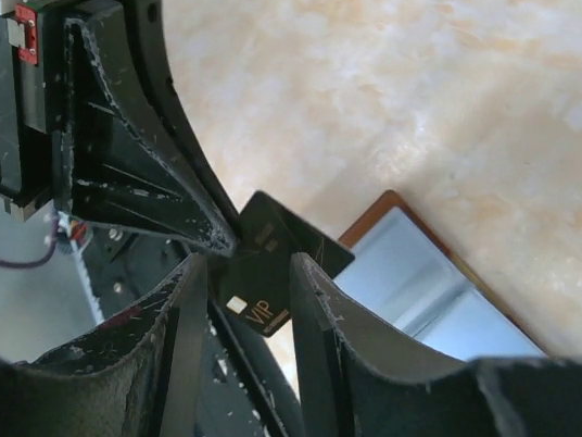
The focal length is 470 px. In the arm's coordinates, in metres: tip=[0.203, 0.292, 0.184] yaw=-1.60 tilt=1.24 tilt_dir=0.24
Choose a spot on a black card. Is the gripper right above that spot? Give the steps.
Black card: pixel (249, 276)
Spot straight below the gripper: (421, 296)
Error right in the image ≈ -0.055 m
Error up in the image ≈ 0.005 m
Image right, in the arm's axes = (cos(yaw), sin(yaw)) = (cos(-1.60), sin(-1.60)) = (-0.029, -1.000)
Image up, in the arm's axes = (-sin(yaw), cos(yaw)) = (1.000, -0.029)
Move = error right * image right + error up * image up = -0.055 * (-0.029, -1.000) + 0.005 * (1.000, -0.029) = (0.007, 0.055) m
Target = tip + move = (0.203, 0.292) + (0.007, 0.055) = (0.210, 0.347) m
Length of the move = sqrt(0.007^2 + 0.055^2) = 0.055 m
Lined up (within 0.02 m)? 0.055 >= 0.02, so no
